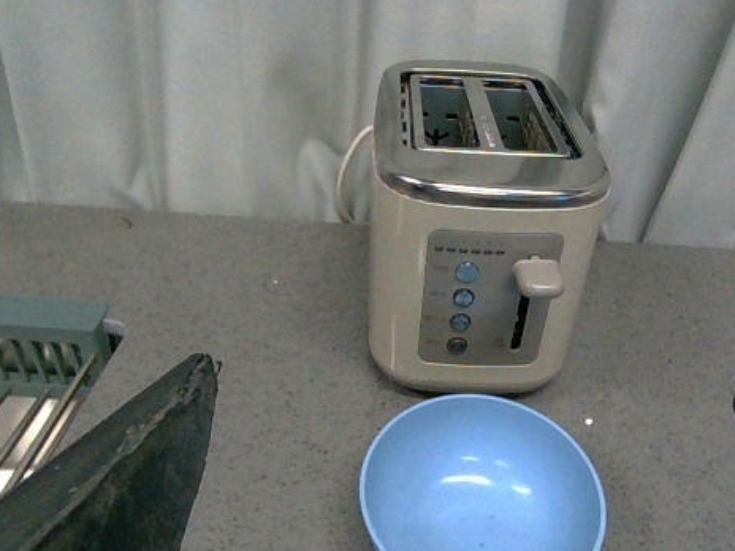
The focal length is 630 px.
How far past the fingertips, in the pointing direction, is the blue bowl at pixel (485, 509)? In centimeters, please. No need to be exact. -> 19
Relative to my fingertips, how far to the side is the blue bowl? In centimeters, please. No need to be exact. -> 4 right
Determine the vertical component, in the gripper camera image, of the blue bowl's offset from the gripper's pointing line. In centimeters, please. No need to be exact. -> 27 down
